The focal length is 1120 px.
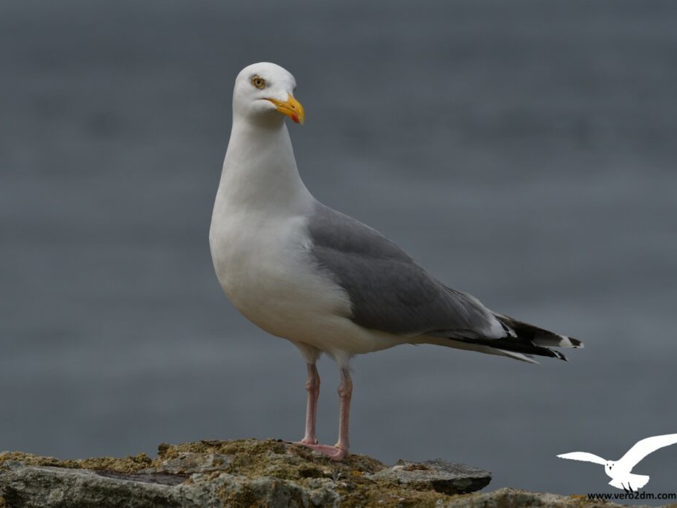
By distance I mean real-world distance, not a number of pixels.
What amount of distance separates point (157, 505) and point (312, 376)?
462cm

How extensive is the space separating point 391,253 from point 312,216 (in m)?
1.23

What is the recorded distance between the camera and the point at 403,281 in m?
14.1

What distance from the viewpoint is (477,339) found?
1454cm

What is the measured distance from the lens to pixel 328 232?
13.6 meters

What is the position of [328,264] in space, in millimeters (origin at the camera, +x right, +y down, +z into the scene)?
(-122, 126, 13281)

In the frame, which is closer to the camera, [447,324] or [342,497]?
[342,497]

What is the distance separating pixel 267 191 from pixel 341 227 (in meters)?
1.09

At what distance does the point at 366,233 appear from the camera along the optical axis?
14119 mm

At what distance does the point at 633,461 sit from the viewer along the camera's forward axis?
12.1 m

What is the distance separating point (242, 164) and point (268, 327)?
6.55 ft

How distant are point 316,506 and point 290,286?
3.27 metres

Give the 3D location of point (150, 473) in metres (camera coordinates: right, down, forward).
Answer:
(-1.86, 2.18, 11.09)

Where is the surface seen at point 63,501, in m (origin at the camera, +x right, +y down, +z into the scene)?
(-2.49, 2.24, 10.11)

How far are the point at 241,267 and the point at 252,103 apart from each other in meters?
1.94

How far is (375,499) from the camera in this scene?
1094 centimetres

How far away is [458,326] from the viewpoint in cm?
1437

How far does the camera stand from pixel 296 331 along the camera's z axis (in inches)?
527

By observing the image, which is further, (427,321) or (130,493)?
(427,321)

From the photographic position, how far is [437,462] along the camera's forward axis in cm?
1377
